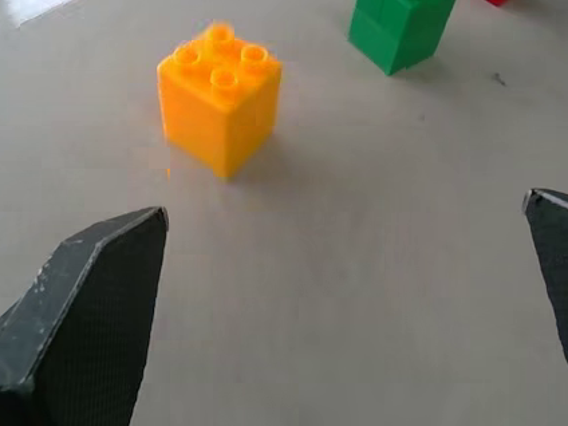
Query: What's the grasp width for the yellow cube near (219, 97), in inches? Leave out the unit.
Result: 2.0
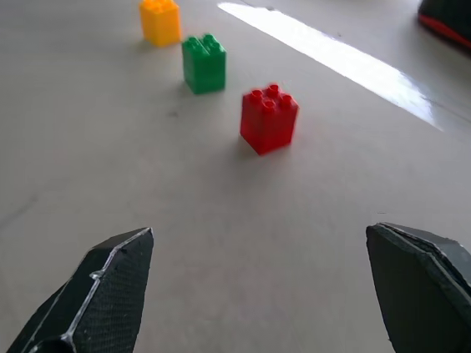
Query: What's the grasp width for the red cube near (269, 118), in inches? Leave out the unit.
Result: 1.6
